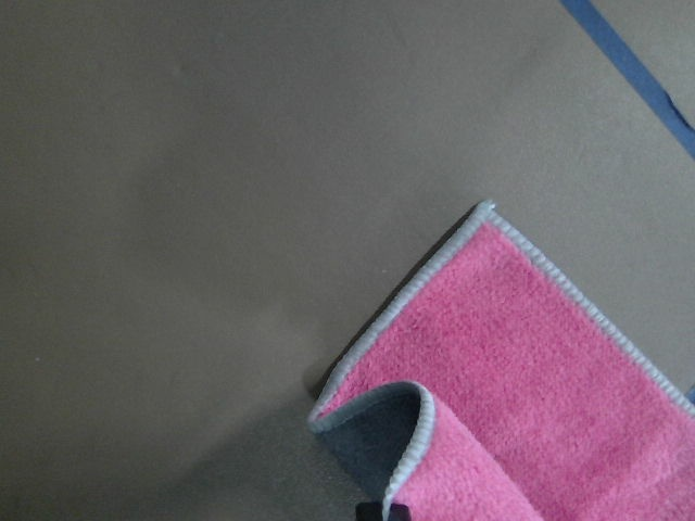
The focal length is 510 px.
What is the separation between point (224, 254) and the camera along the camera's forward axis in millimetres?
206

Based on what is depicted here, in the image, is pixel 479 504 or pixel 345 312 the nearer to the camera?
pixel 479 504

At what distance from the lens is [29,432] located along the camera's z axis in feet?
0.670

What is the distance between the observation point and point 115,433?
0.681 feet

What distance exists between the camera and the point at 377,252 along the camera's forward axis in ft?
0.697

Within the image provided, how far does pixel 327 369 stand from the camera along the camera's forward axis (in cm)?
21.4

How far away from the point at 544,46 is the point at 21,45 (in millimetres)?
209

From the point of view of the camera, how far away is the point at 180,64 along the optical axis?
198mm

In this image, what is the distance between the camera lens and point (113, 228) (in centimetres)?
20.1

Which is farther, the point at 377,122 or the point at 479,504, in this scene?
the point at 377,122

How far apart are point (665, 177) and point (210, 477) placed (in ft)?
0.774

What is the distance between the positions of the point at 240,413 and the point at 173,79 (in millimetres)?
138

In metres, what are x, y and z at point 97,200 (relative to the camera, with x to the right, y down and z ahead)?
(-0.099, -0.025, 0.199)

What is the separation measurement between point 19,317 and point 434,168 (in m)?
0.178

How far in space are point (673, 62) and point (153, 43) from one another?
21.9cm

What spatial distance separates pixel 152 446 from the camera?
0.688 ft

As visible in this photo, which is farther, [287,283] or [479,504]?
[287,283]

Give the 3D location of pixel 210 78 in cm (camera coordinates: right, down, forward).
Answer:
(-5.5, -7.3, 20.0)

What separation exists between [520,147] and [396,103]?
0.184 ft

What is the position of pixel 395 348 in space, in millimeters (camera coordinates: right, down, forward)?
(20, 36, 213)

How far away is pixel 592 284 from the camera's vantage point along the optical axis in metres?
0.223
